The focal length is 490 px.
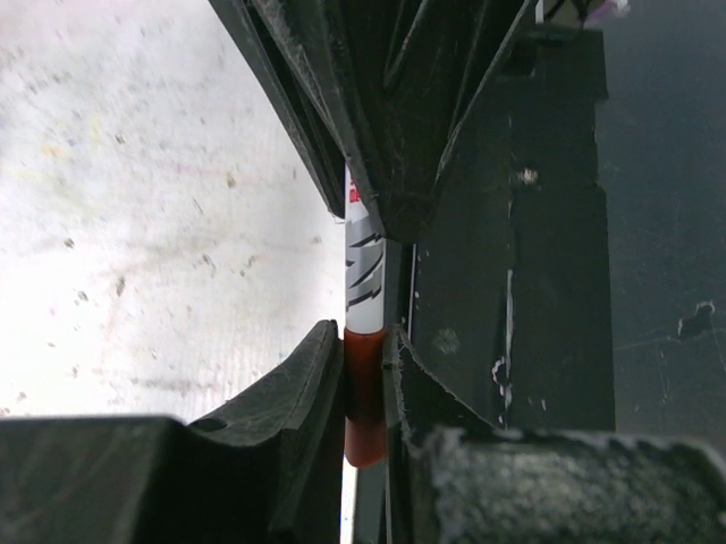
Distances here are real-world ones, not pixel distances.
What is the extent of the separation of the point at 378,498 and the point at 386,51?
264 mm

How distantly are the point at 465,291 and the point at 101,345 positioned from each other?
0.753ft

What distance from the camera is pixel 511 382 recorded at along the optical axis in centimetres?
30.6

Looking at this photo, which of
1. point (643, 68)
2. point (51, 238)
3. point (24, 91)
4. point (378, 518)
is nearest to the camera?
point (378, 518)

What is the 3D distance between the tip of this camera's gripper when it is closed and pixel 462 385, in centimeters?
17.6

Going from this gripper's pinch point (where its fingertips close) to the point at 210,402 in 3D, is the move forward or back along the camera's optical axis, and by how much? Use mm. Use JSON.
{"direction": "forward", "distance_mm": 147}

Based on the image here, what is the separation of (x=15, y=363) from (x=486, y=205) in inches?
12.26

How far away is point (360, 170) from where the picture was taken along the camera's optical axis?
100 millimetres

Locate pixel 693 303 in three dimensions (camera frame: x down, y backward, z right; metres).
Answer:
(0.021, -0.325, 0.226)

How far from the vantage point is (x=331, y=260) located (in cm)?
32.3

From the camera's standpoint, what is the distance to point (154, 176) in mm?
331

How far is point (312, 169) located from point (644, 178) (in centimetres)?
31.7

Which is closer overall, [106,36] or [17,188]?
[17,188]

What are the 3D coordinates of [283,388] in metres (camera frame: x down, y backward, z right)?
(0.022, -0.092, -0.015)

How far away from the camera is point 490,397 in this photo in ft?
0.997

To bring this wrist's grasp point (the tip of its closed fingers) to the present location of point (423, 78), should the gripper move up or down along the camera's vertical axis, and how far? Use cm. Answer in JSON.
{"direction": "up", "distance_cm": 5.8}

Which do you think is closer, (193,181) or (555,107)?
(193,181)

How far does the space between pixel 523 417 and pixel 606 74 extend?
0.264 metres

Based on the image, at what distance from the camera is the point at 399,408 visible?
83 mm

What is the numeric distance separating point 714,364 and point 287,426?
0.347 m

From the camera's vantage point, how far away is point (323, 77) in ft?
0.291

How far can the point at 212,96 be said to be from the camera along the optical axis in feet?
1.143

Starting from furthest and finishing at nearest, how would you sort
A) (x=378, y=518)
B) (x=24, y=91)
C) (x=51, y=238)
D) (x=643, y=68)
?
(x=643, y=68) > (x=24, y=91) > (x=51, y=238) > (x=378, y=518)

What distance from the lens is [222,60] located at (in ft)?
1.168

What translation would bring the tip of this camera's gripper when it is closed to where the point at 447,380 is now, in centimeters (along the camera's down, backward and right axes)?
(4.9, -15.7, 5.3)

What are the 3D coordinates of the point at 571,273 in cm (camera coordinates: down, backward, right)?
(0.1, -32.6, 14.1)

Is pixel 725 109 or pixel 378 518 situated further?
pixel 725 109
